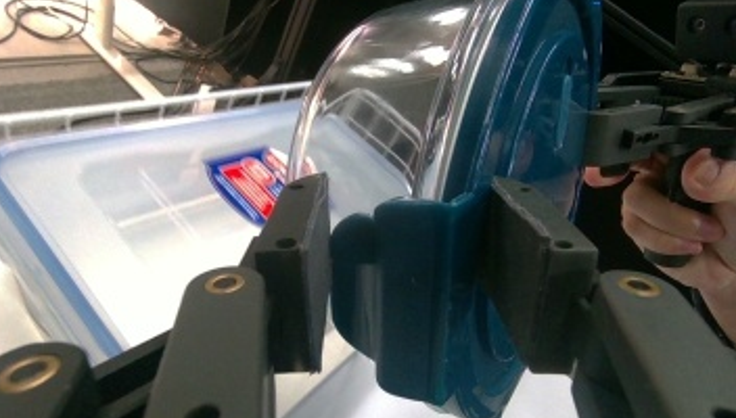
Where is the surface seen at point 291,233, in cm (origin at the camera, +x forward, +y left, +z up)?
(8.8, 1.5, -0.5)

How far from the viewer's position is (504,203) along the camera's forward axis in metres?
0.10

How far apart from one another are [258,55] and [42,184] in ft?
5.95

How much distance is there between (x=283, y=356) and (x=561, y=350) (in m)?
0.05

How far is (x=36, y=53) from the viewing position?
1.64m

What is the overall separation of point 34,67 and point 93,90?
19.1cm

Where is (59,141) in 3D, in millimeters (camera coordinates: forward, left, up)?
(191, 129, 28)

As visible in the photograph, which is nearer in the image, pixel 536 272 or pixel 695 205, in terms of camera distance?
pixel 536 272

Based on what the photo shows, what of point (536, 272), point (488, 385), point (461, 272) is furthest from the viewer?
point (488, 385)

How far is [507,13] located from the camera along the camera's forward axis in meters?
0.12

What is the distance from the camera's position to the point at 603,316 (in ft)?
0.24

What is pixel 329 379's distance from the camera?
0.47 meters

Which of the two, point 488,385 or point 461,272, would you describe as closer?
point 461,272

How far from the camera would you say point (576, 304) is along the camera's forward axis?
8.2cm

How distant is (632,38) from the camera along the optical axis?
0.97 meters

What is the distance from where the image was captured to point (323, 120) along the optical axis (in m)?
0.16

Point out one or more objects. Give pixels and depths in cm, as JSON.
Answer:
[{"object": "rectangular box", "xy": [143, 214], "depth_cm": 18.2}]

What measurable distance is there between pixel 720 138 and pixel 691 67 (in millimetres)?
76
